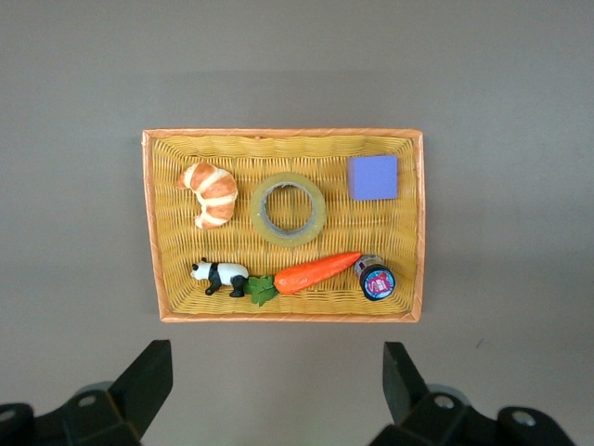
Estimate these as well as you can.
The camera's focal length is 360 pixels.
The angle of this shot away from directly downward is 8 deg.
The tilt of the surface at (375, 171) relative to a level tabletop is 0 deg.
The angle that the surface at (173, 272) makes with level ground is 66 deg.
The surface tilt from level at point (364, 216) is 3 deg.
